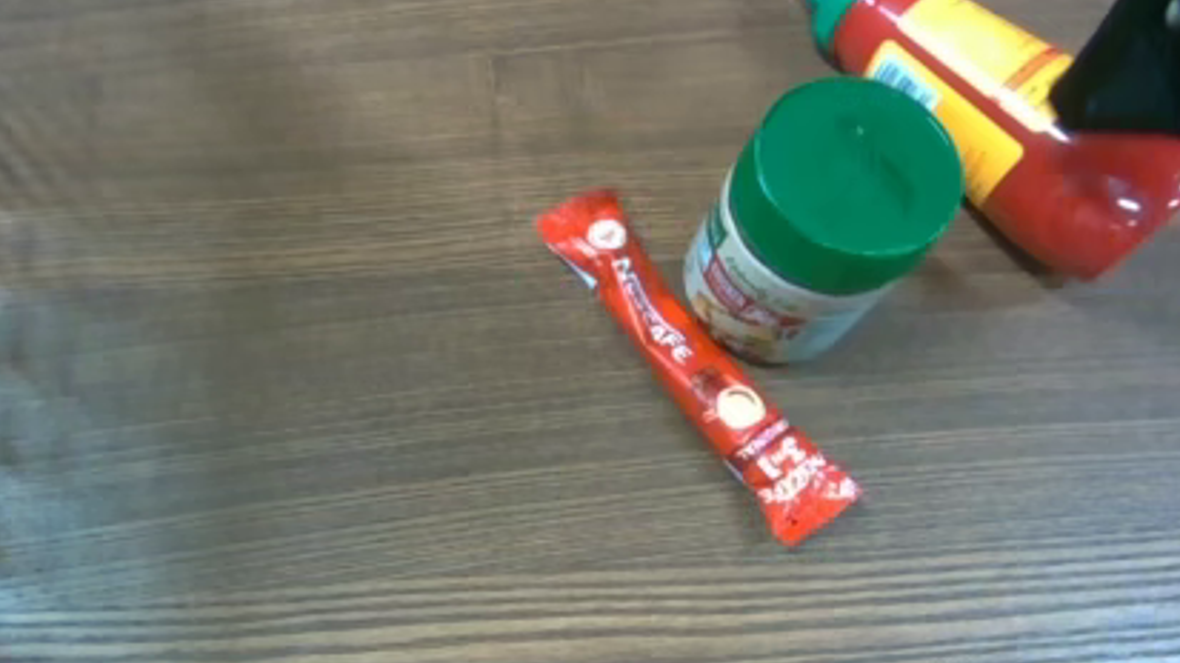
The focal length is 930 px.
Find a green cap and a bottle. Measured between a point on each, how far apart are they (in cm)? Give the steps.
Green cap: pixel (847, 181), depth ≈ 28.1 cm
Bottle: pixel (1075, 192), depth ≈ 33.0 cm
Gap across the image ≈ 10.3 cm
Depth gap = 33.0 - 28.1 = 4.9 cm
Distance = sqrt(gap across the image^2 + depth gap^2) = sqrt(10.3^2 + 4.9^2) = 11.4 cm
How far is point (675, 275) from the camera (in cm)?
36.3
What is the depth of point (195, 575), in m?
0.321
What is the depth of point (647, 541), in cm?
33.0
